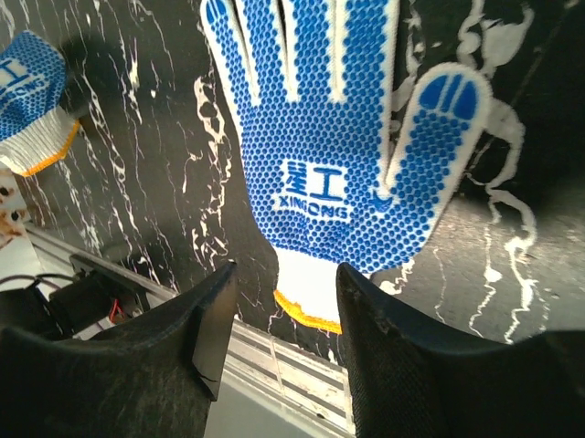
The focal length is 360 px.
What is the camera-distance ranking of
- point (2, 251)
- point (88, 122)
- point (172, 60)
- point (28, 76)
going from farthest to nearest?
point (2, 251) > point (88, 122) > point (28, 76) > point (172, 60)

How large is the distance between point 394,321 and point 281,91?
14.3cm

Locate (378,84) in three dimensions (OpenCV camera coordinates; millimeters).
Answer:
(38, -61, 158)

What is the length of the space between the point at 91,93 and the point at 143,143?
0.266 feet

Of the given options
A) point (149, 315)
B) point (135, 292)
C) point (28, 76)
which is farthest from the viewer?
point (135, 292)

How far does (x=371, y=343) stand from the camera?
8.9 centimetres

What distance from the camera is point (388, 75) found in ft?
0.503

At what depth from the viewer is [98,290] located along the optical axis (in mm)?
463

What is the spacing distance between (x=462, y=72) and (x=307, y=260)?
128 millimetres

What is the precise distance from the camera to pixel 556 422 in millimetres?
33

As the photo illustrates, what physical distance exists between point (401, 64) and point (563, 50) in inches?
2.25

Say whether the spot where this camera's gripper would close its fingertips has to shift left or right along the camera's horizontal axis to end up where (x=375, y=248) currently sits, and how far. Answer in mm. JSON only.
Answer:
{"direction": "right", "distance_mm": 45}

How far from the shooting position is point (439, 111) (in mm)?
146

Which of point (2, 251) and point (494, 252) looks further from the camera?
point (2, 251)

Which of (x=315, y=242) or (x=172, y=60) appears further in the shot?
(x=172, y=60)

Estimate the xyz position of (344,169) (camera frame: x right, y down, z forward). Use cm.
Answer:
(2.6, -2.8, 18.7)

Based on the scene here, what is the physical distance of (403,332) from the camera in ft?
0.252

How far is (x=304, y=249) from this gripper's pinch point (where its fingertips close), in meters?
0.070

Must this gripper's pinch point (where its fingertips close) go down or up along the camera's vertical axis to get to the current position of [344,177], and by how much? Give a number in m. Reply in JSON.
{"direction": "up", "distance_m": 0.043}

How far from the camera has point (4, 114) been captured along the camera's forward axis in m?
0.300

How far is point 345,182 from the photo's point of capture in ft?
0.622

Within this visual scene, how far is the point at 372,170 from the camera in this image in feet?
0.578

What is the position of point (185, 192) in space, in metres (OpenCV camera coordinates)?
(-0.089, -0.025, 0.296)

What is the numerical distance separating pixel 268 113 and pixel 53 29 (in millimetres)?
271

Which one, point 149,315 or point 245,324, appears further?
point 245,324

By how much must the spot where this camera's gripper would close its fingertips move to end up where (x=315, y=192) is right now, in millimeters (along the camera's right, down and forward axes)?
(15, -36, 49)

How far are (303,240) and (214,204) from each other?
93 mm
